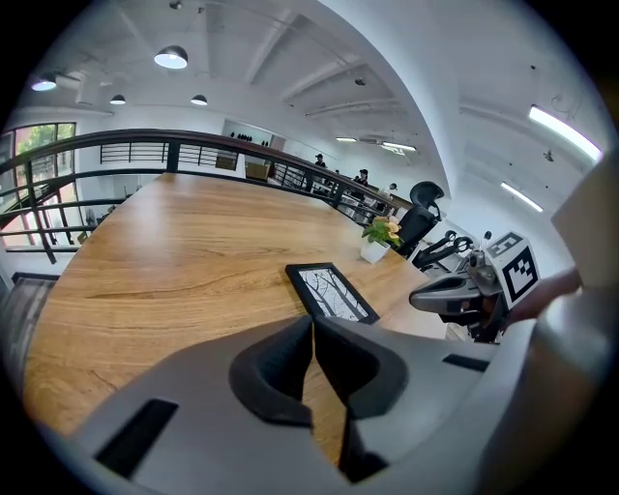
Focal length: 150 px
1. Is the surface at (222, 259) less than 30 centimeters away from where the picture was taken?
yes
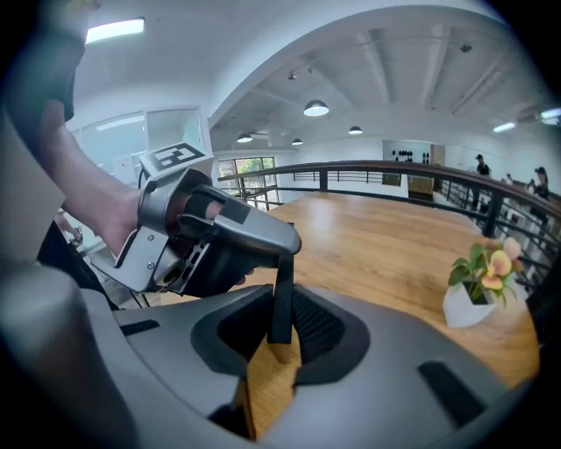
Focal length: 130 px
2. Is the surface at (196, 156) less than 7.4 centimeters away from where the picture was taken?
no
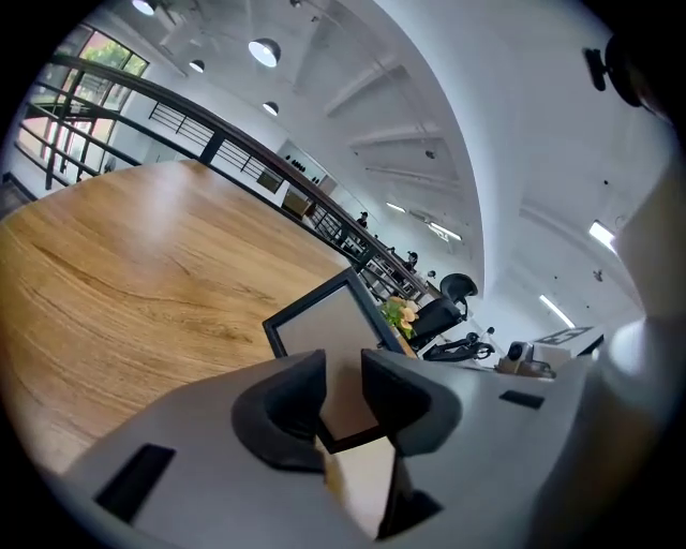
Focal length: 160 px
3. Is the surface at (215, 372) less than 23 centimeters away from where the picture was taken?
yes
